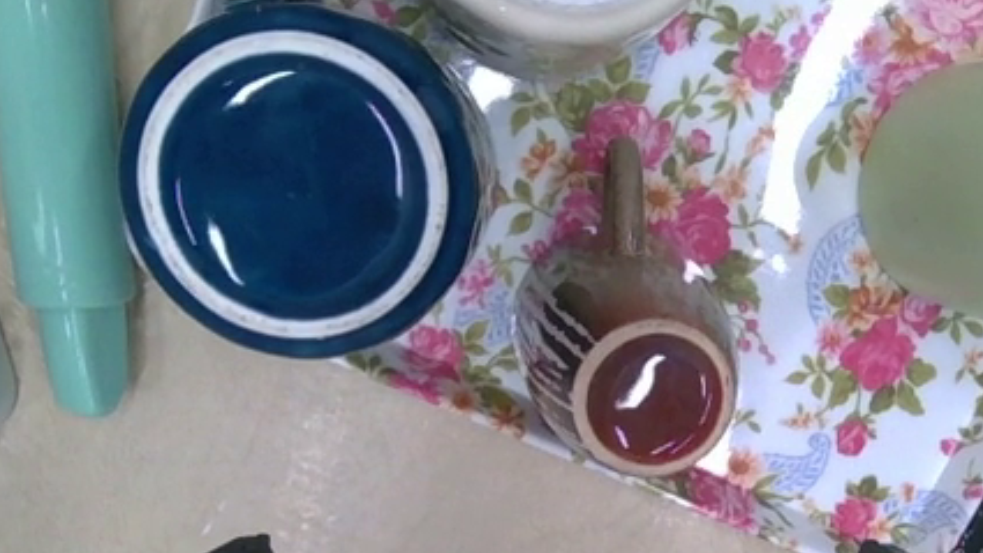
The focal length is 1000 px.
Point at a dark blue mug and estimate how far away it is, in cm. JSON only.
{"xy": [299, 177], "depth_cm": 22.6}
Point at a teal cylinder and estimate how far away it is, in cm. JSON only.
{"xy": [52, 89], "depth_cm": 26.7}
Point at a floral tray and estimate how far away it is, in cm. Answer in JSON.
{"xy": [780, 514], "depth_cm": 35.0}
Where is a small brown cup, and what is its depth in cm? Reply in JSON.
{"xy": [641, 378], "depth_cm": 24.5}
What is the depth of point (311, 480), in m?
0.33
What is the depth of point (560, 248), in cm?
31.5
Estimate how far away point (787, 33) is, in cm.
31.3
